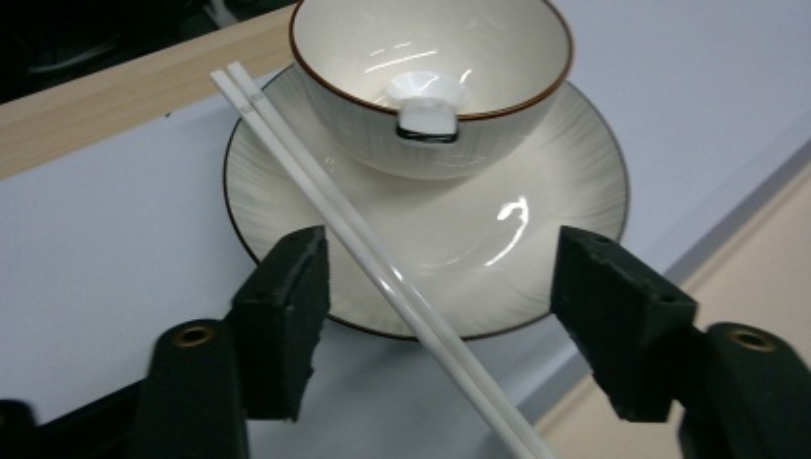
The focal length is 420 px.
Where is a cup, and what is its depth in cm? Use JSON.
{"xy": [431, 73], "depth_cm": 20.7}
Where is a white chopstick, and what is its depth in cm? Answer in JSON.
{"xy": [437, 337], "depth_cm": 15.9}
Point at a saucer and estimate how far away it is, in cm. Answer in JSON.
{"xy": [469, 228], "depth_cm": 19.8}
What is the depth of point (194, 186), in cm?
21.6
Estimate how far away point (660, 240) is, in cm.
20.8
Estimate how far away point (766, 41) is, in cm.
30.7
